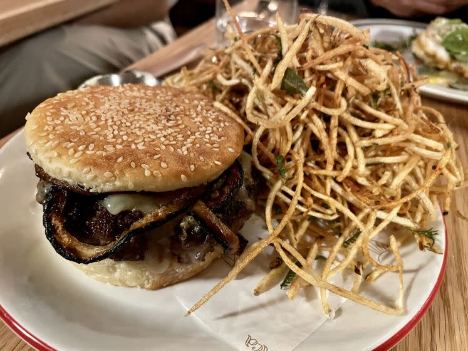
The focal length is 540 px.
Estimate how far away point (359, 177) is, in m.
0.311
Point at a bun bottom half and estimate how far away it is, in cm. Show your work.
Location: (147, 269)
Endpoints: (78, 269), (221, 254)
Size in the image = √((221 − 78)² + (269 − 254)²) = 144 px
Actual size ≈ 7.4 cm
Depth = focal length × actual size ÷ size in the image = 540 × 7.4 ÷ 144 = 27.8 cm
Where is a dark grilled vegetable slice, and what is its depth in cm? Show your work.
Location: (121, 239)
Endpoints: (46, 234), (208, 187)
Size in the image = √((208 − 46)² + (234 − 187)²) = 169 px
Actual size ≈ 8.1 cm
Depth = focal length × actual size ÷ size in the image = 540 × 8.1 ÷ 169 = 25.9 cm
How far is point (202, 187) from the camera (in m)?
0.279
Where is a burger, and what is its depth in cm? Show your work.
Location: (139, 182)
Endpoints: (24, 131), (242, 222)
Size in the image = √((242 − 24)² + (222 − 131)²) = 236 px
Actual size ≈ 11.9 cm
Depth = focal length × actual size ÷ size in the image = 540 × 11.9 ÷ 236 = 27.2 cm
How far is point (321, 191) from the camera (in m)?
0.313
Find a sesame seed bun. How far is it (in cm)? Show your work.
Location: (131, 138)
Endpoints: (24, 133), (242, 140)
Size in the image = √((242 − 24)² + (140 − 133)²) = 218 px
Actual size ≈ 11.2 cm
Depth = focal length × actual size ÷ size in the image = 540 × 11.2 ÷ 218 = 27.7 cm
